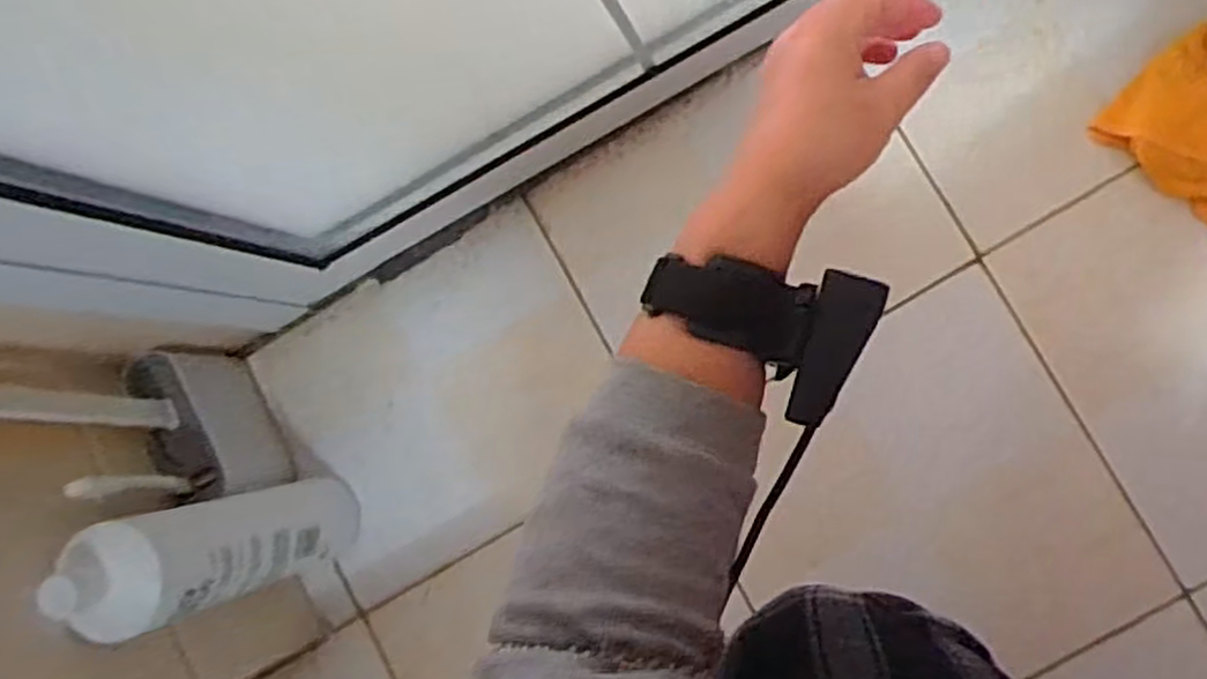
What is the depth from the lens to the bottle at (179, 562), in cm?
68.7
